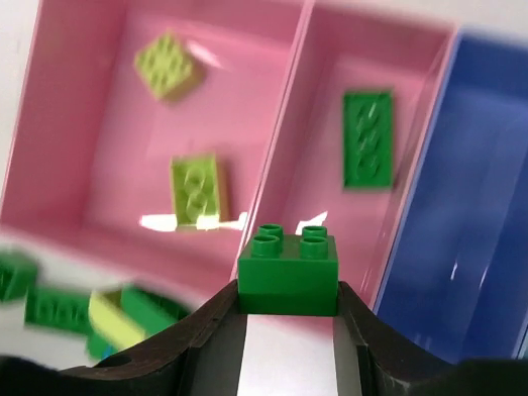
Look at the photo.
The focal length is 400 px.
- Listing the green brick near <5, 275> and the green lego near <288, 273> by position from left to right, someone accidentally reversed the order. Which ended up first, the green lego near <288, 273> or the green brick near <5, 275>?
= the green lego
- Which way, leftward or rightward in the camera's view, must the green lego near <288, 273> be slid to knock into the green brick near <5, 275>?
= leftward
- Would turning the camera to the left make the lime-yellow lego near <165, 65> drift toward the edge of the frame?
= no
